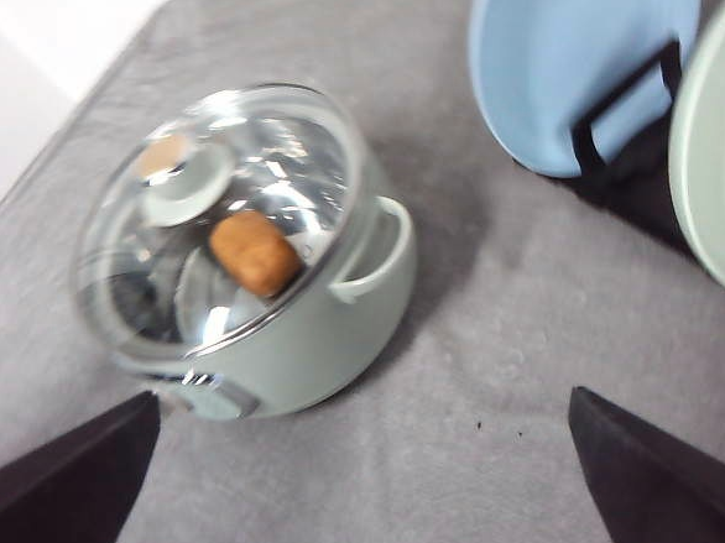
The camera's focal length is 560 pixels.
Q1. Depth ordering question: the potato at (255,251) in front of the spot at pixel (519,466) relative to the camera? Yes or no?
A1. No.

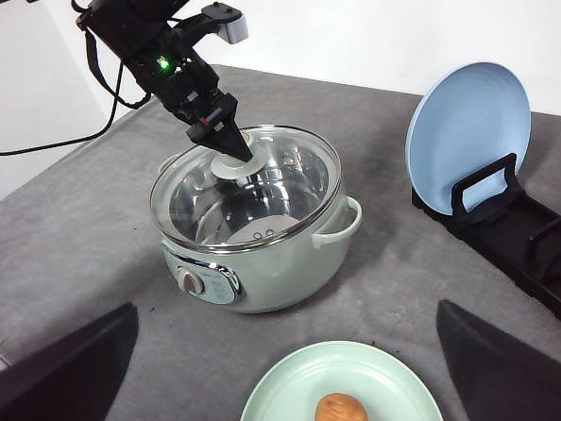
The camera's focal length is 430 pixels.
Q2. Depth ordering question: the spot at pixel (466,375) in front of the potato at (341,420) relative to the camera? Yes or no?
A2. Yes.

